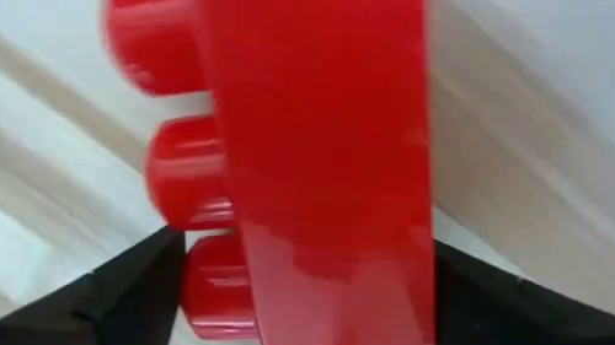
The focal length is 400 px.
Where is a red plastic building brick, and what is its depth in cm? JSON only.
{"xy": [284, 30], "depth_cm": 6.1}
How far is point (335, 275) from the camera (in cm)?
7.7
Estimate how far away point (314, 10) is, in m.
0.059
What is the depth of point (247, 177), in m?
0.072
